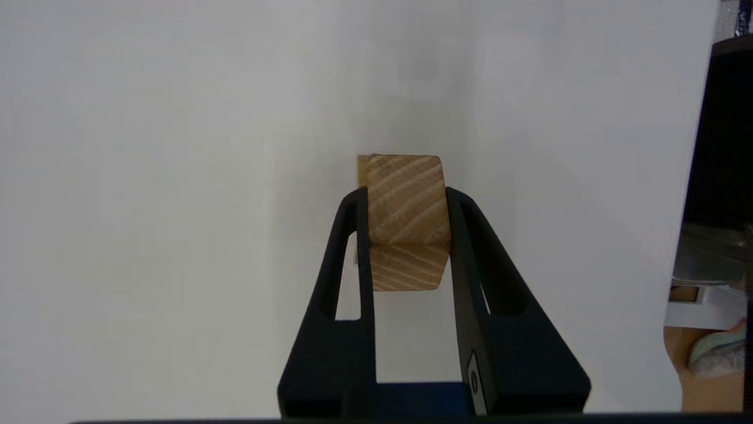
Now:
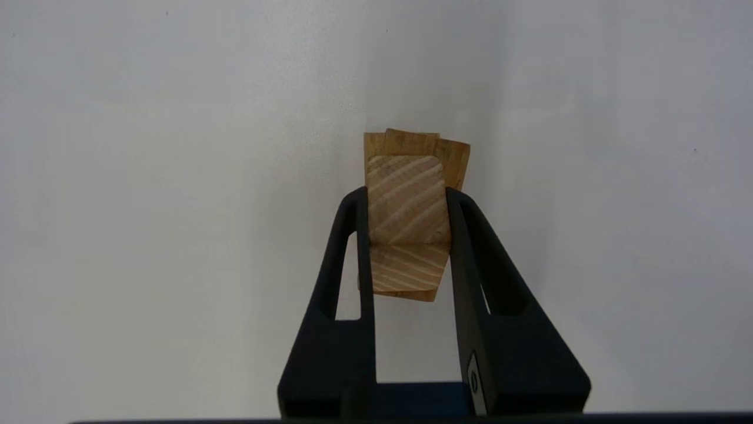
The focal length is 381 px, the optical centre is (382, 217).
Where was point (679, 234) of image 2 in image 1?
[589, 227]
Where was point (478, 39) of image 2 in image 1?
[432, 91]
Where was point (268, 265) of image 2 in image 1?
[284, 258]
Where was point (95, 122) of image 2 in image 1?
[157, 157]
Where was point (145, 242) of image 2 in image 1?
[192, 244]
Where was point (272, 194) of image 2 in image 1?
[286, 205]
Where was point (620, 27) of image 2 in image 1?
[533, 81]
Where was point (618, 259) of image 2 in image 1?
[545, 247]
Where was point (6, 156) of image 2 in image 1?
[94, 183]
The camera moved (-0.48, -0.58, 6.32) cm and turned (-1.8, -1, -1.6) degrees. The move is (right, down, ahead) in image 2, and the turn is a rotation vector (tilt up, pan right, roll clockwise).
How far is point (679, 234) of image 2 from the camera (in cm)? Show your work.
In image 1: (589, 227)
Lens distortion: small
Without the rotation = (589, 227) rotated by (1.8, 1, 1.6) degrees = (597, 221)
Shift in x = 597 - 679 = -82 px
Pixels from centre = 597 - 382 = 215 px
Depth = (focal length * move right - pixels from centre * move ahead) / shift = (381 * (-0.48) - 215 * 6.32) / (-82) = (-182.88 - 1358.8) / (-82) = -1541.68 / (-82) = 18.8 cm
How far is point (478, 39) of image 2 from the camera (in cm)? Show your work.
In image 1: (432, 91)
Lens distortion: small
Without the rotation = (432, 91) rotated by (1.8, 1, 1.6) degrees = (443, 79)
Shift in y = 79 - 39 = 40 px
Pixels from centre = 79 - 217 = -138 px
Depth = (focal length * move down - pixels from centre * move ahead) / shift = (381 * (-0.58) - (-138) * 6.32) / 40 = (-220.98 - (-872.16)) / 40 = 651.18 / 40 = 16.3 cm
